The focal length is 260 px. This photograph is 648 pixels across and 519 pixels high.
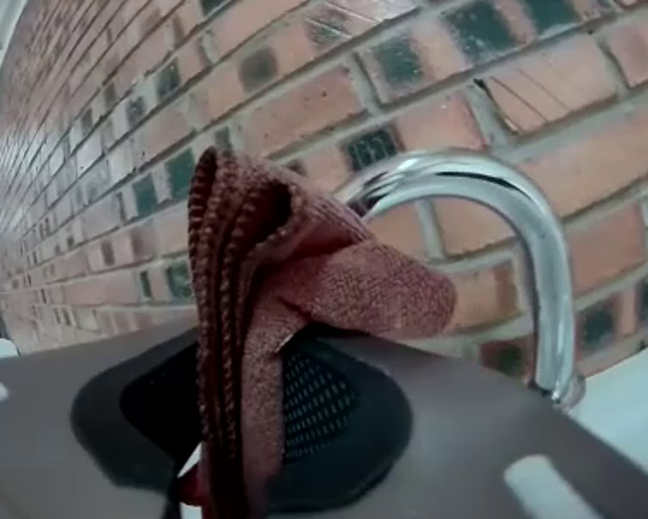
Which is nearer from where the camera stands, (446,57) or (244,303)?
(244,303)

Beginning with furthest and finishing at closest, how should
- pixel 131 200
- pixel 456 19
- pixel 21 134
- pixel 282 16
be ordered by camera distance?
pixel 21 134 → pixel 131 200 → pixel 282 16 → pixel 456 19

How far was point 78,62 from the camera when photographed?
0.833 feet

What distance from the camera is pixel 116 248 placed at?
319mm

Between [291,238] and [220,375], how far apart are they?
0.174ft

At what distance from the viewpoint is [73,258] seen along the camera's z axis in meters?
0.386

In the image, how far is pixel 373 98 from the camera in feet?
0.583

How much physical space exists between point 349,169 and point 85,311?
0.586m

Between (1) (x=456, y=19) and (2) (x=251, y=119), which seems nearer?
(1) (x=456, y=19)

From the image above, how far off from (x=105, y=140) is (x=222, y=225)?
0.391 meters

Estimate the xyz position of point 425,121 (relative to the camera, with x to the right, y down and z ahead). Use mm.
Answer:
(79, -96, 175)

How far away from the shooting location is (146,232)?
0.287 m

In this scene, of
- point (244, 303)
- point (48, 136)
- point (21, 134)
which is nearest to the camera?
point (244, 303)

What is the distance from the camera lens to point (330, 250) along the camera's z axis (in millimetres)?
95

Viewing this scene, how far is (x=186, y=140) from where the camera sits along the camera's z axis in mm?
233

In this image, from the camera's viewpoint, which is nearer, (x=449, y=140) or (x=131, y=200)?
(x=449, y=140)

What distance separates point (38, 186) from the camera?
40.0cm

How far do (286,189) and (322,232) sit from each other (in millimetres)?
20

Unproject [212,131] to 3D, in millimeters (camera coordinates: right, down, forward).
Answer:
(-110, -127, 221)

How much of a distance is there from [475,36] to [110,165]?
459mm

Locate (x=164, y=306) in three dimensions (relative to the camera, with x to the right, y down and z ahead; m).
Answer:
(-0.205, 0.073, 0.310)

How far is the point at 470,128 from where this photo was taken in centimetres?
16.8

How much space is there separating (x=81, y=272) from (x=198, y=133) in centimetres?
41.3
